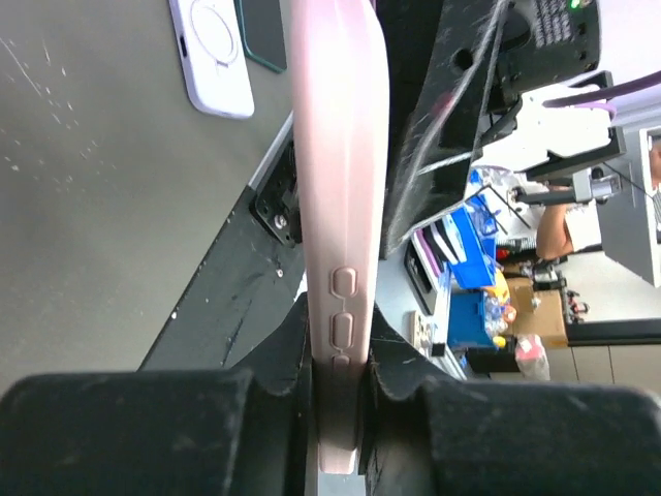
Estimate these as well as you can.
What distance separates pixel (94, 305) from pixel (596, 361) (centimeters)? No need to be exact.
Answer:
It comes to 464 centimeters.
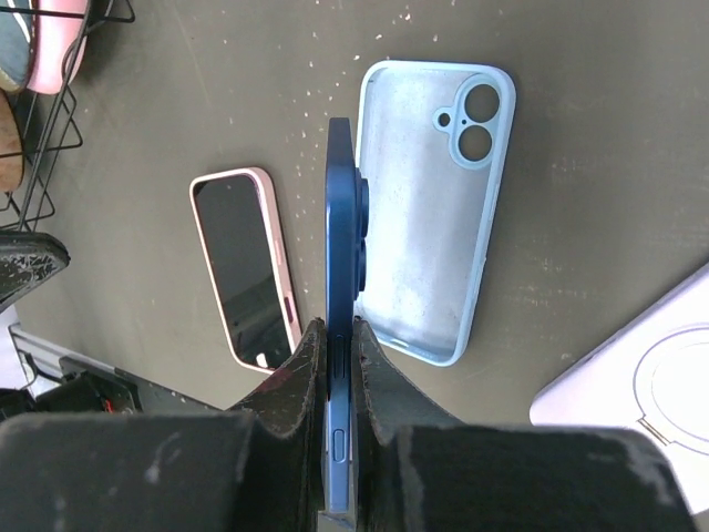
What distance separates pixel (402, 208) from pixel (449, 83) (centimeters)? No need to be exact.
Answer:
It comes to 7 centimeters.
